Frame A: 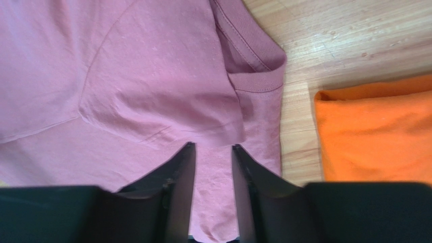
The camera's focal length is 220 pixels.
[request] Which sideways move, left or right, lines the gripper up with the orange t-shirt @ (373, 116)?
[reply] right
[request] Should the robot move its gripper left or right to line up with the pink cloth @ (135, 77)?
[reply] left
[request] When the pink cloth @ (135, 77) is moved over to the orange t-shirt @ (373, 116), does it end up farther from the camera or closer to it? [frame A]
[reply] closer
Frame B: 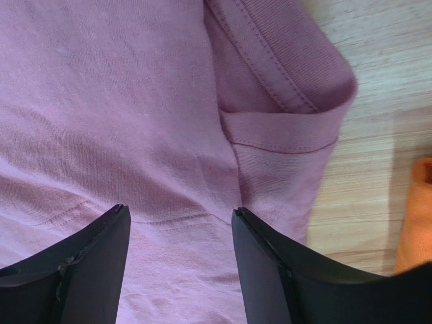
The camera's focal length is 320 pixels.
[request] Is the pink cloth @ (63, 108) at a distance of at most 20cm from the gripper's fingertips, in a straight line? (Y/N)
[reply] Y
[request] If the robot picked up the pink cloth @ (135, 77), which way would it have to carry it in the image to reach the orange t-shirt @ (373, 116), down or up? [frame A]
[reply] down
